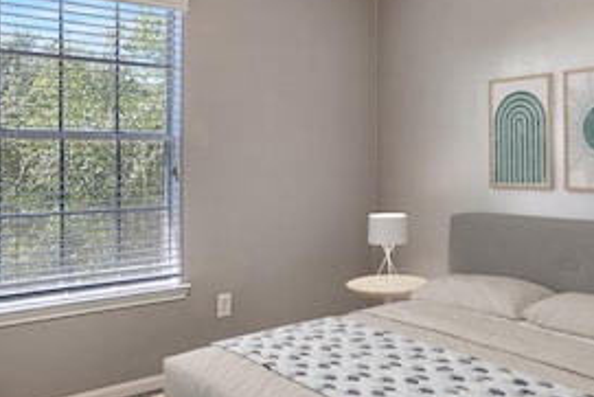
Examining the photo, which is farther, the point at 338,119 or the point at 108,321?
the point at 338,119

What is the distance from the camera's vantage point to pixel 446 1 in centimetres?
398

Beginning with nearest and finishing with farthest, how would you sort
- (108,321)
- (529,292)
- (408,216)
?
(529,292)
(108,321)
(408,216)

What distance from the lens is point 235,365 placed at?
249 centimetres

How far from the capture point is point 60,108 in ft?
11.3

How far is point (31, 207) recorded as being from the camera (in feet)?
11.2

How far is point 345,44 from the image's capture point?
4.42 meters

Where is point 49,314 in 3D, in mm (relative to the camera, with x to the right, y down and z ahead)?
(-1268, 593, 3466)

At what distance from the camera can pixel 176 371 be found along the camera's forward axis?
2.56 m

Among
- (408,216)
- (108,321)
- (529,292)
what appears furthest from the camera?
(408,216)

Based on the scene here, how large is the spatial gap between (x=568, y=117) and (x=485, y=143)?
612 mm

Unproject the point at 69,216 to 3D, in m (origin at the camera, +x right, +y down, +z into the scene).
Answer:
(-1.21, 0.08, 3.54)

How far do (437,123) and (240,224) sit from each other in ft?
4.86

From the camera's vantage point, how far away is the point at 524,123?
3.50 meters

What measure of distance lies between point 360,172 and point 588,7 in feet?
6.53

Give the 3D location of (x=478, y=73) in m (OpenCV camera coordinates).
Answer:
(1.18, -0.80, 3.80)

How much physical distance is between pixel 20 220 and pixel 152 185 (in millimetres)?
715

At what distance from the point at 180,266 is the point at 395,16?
7.56 feet

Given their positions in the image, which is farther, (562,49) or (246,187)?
(246,187)

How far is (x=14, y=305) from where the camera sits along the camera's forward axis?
338 cm

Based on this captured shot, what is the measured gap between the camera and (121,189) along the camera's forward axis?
145 inches

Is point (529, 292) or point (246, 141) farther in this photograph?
point (246, 141)

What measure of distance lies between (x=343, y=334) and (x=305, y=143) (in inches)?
70.1
